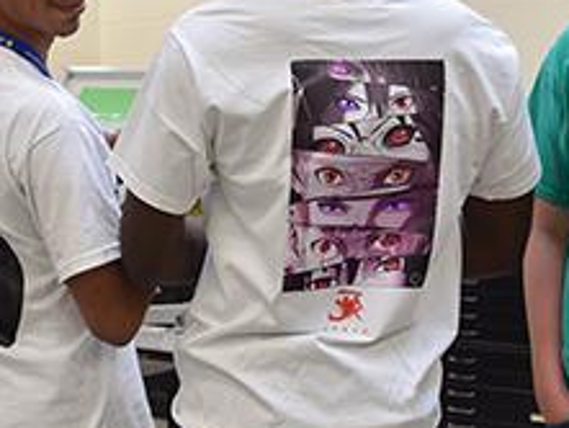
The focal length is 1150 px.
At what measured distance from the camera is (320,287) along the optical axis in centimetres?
116

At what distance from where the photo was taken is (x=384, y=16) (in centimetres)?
117

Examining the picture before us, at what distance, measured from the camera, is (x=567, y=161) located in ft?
5.15

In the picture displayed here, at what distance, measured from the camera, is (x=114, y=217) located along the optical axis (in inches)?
50.8

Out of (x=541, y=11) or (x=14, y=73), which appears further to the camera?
(x=541, y=11)

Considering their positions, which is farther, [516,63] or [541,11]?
[541,11]

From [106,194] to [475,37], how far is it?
1.44ft

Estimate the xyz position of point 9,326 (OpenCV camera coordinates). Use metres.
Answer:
(-0.32, 0.13, 1.32)

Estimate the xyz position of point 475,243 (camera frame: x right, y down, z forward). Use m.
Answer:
(0.22, 0.03, 1.37)

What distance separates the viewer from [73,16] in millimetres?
1419

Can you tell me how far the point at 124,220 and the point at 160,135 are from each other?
4.9 inches

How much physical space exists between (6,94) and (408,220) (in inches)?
19.1

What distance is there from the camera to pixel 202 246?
128 cm

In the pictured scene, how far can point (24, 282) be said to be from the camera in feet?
4.31

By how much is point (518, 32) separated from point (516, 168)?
4098mm

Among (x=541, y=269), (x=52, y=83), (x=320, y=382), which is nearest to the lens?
(x=320, y=382)

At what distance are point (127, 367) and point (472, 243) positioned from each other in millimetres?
439

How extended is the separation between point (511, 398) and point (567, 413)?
3.06 m

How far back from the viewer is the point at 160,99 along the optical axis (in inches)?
45.4

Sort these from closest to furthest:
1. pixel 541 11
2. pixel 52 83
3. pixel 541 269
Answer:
1. pixel 52 83
2. pixel 541 269
3. pixel 541 11

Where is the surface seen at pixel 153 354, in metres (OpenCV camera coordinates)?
(-0.45, 0.47, 3.92)

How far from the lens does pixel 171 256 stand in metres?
1.24
